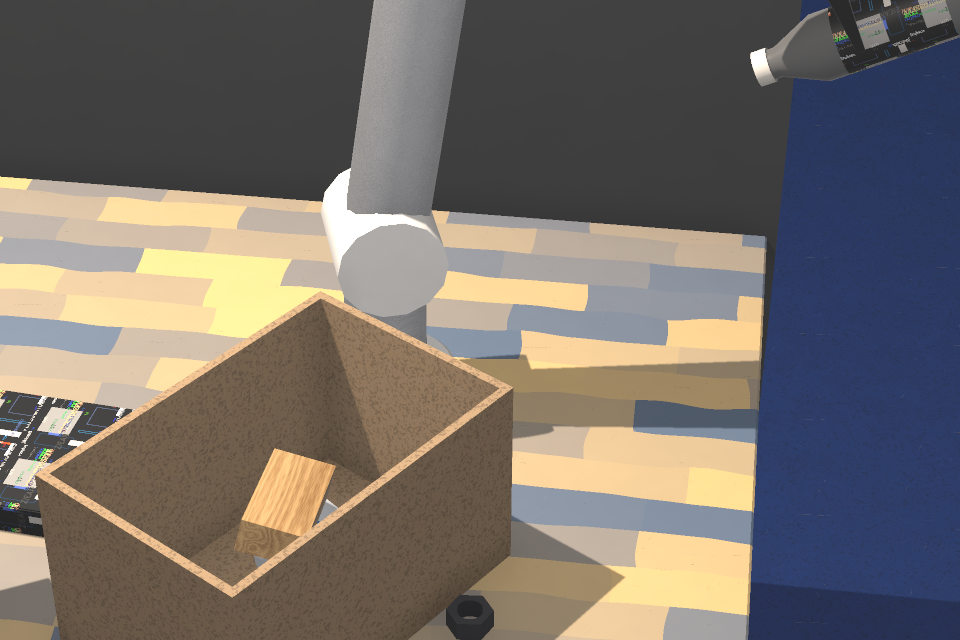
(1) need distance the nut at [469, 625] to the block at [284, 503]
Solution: About 0.18 metres
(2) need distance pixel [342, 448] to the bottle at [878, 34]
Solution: About 0.56 metres
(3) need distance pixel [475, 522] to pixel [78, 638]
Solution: About 0.31 metres
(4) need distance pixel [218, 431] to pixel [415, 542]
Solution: About 0.19 metres
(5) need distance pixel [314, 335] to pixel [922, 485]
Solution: About 1.65 metres
